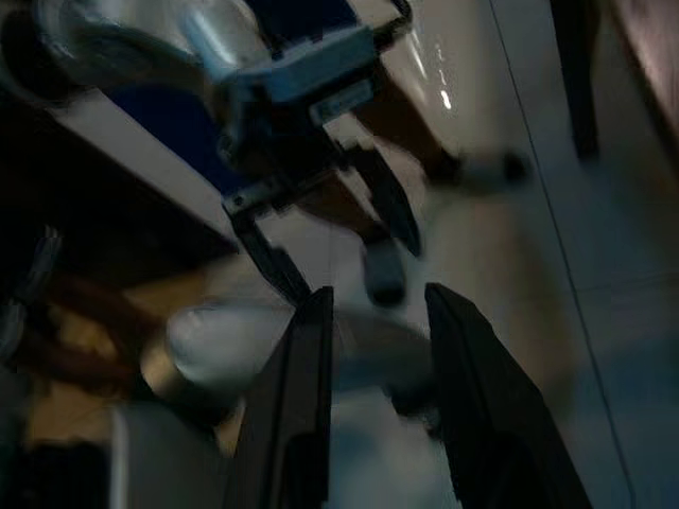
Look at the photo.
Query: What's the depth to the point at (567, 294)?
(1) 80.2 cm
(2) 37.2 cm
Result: (1) 80.2 cm
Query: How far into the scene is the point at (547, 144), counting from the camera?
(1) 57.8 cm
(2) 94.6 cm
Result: (2) 94.6 cm
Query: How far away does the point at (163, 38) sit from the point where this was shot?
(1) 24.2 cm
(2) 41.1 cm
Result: (1) 24.2 cm
